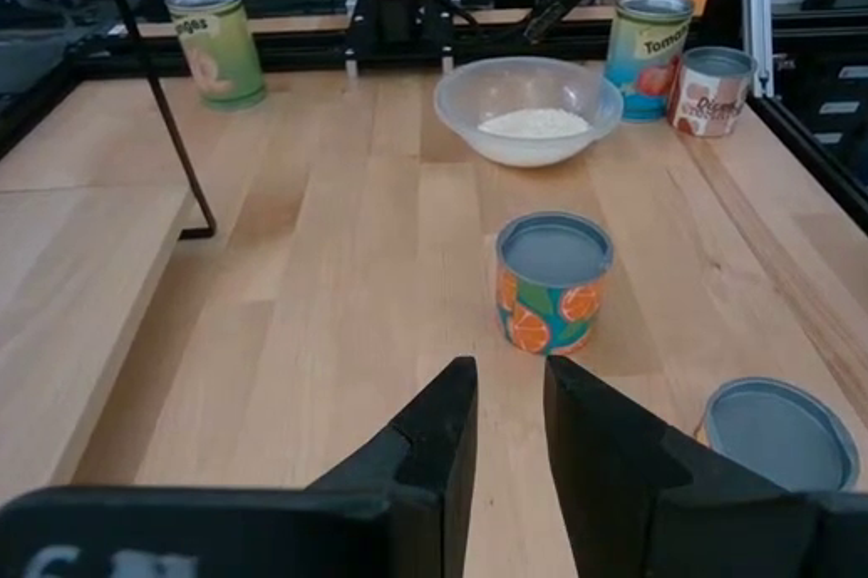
If the image is cropped to the columns between its left edge and the orange-label can seen at <553, 283>'s center, is the low blue-lidded can seen at <780, 436>'s center inside the crop?
A) no
B) yes

A) no

Measuring each object's horizontal distance from the right edge of the image, which is farther, the low blue-lidded can seen at <780, 436> or the orange-label can seen at <553, 283>?
A) the low blue-lidded can
B) the orange-label can

B) the orange-label can

If the picture loses rows of pixels from its bottom, does the orange-label can seen at <553, 283> outlast the low blue-lidded can seen at <780, 436>?
A) yes
B) no

A) yes

